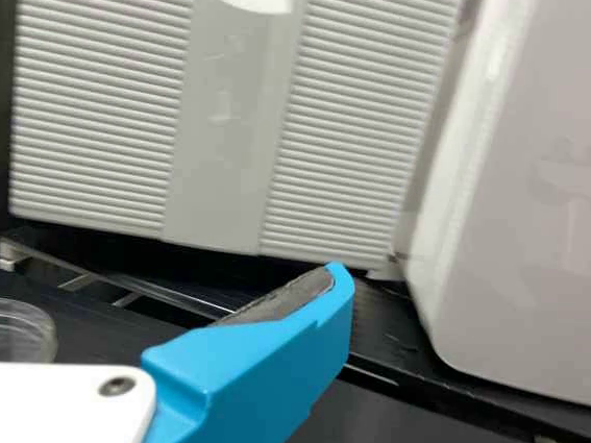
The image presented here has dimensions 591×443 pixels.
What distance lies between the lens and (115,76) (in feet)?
1.11

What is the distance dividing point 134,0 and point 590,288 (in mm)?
383

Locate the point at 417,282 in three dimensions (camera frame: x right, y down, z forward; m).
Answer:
(0.103, 0.052, 0.387)

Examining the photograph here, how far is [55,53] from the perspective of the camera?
0.33 m

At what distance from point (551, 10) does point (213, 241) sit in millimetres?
289

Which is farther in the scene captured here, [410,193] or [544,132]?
[410,193]

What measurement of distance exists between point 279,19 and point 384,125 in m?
0.12

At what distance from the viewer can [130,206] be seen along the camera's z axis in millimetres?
371

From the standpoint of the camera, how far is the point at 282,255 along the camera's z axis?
0.41 m

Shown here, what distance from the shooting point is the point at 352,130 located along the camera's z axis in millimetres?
380

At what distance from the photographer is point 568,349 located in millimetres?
342

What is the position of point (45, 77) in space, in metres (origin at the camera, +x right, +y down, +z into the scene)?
(-0.185, -0.106, 0.336)

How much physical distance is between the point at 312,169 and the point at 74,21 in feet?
0.68

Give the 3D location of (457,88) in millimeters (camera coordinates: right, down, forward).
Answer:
(130, -107, 367)

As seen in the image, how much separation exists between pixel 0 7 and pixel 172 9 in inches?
4.84

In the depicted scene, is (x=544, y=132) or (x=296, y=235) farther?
(x=296, y=235)

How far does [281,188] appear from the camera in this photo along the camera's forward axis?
38.7 cm

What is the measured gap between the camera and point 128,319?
327mm

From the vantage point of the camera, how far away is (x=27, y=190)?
1.176ft

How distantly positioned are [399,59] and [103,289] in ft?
1.02
